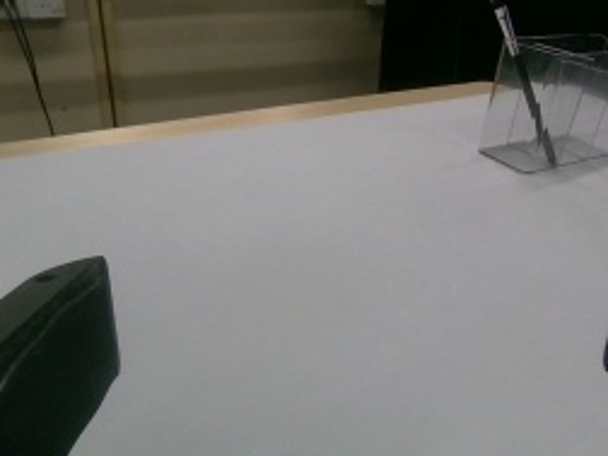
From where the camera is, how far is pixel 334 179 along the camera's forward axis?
413 millimetres

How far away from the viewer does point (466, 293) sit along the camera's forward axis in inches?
11.66

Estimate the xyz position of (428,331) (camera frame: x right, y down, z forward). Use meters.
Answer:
(0.063, 0.053, 0.265)

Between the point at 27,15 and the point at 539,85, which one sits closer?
the point at 539,85

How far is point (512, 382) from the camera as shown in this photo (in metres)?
0.238

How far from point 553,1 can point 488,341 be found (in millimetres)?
1179

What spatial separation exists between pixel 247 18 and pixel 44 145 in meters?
1.220

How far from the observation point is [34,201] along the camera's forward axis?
354 mm

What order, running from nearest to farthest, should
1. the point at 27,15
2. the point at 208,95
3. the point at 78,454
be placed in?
the point at 78,454
the point at 27,15
the point at 208,95

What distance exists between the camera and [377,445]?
20.5cm

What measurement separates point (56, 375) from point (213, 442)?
0.473ft

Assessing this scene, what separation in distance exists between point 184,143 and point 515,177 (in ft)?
0.931

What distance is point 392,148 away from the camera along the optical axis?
478 mm

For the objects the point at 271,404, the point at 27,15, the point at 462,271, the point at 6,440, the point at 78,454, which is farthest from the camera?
the point at 27,15

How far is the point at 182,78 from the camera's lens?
1.563 metres

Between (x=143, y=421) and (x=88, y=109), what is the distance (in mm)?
1415

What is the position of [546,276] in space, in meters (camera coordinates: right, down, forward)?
(0.148, 0.029, 0.316)

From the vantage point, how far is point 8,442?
0.061m

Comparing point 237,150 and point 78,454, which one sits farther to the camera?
point 237,150

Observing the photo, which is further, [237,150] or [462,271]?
[237,150]

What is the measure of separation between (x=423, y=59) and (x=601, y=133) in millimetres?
1100

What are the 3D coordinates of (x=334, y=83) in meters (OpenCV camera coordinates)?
(0.106, -0.510, 1.860)

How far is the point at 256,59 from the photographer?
5.440 ft
